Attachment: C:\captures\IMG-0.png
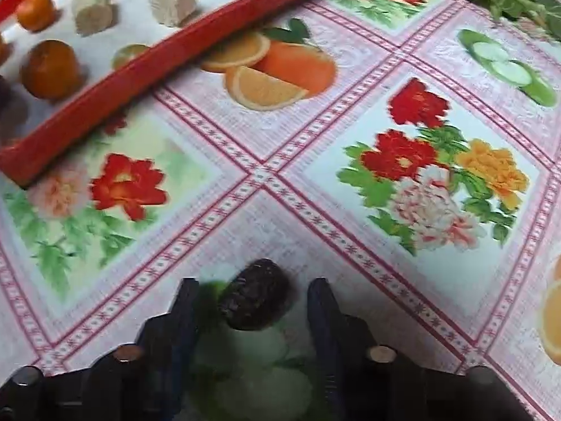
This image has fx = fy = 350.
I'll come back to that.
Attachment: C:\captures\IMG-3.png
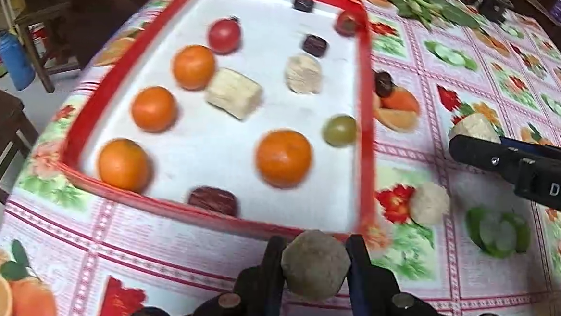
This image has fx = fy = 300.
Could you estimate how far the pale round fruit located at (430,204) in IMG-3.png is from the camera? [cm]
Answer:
19.1
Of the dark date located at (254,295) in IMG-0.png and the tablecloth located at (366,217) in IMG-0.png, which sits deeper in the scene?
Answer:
tablecloth
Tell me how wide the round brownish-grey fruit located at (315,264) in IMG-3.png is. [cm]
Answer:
2.4
